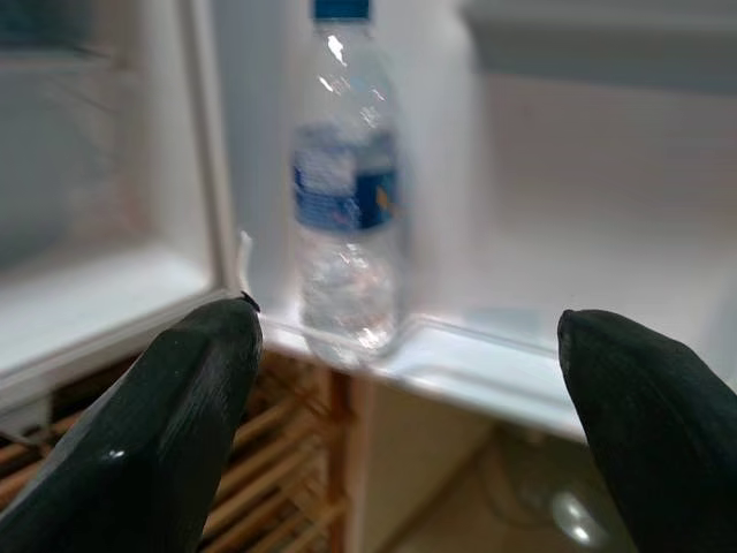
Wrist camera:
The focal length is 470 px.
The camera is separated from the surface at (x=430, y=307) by three hundred forty millimetres.
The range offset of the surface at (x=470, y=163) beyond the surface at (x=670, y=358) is two hundred thirteen millimetres.
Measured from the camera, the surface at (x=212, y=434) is seventy-three millimetres away.
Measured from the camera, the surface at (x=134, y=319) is three hundred seventy-five millimetres away.
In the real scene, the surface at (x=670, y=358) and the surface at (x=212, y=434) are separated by seventy-one millimetres, point to point.
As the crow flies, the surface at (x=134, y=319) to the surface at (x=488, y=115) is three hundred six millimetres.
